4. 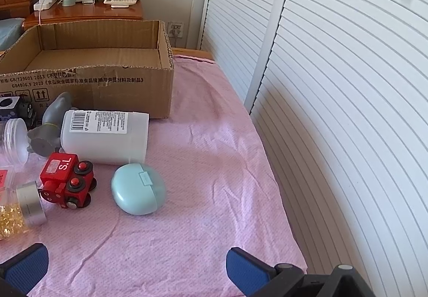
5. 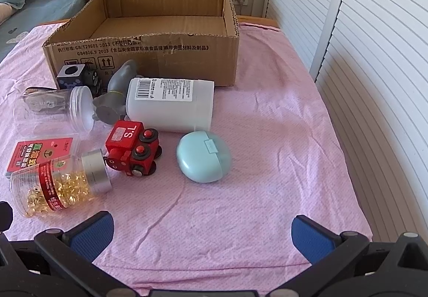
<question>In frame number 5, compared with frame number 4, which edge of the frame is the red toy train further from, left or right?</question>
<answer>Left</answer>
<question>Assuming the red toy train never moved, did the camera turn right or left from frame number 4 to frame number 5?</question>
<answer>Left</answer>
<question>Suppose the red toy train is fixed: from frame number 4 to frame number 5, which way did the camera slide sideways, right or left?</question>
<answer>Left</answer>
